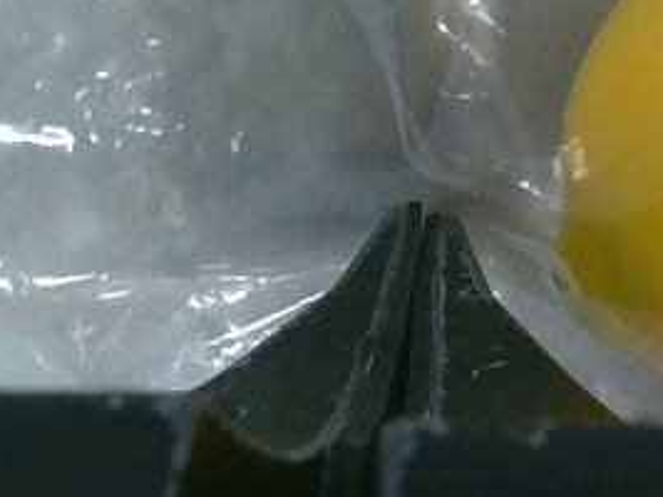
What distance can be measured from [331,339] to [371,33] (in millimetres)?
60

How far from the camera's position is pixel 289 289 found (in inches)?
6.46

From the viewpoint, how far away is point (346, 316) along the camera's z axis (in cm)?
10.3

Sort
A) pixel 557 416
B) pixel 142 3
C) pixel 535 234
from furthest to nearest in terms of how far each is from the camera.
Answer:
pixel 535 234 > pixel 142 3 > pixel 557 416

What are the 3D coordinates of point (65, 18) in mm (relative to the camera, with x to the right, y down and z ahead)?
(-37, -32, 138)

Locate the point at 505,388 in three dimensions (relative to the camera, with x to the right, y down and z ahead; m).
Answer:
(0.015, 0.012, 0.084)

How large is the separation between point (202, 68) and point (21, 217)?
0.037m

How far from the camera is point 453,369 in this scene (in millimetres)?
88

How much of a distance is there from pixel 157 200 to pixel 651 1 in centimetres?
8.0

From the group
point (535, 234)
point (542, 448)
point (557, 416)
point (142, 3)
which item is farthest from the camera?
point (535, 234)

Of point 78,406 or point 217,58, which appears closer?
point 78,406

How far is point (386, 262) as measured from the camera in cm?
12.1

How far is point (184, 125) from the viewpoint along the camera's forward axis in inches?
5.82

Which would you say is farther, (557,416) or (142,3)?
(142,3)

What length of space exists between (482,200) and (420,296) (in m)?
0.050

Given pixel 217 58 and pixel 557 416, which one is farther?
pixel 217 58

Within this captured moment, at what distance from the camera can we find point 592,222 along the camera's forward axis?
130mm

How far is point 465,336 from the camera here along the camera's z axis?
96 mm

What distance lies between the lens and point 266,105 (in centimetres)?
14.7

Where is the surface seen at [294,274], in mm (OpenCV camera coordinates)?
(-6, 4, 163)

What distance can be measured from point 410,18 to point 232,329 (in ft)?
0.198

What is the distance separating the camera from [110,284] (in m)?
0.162
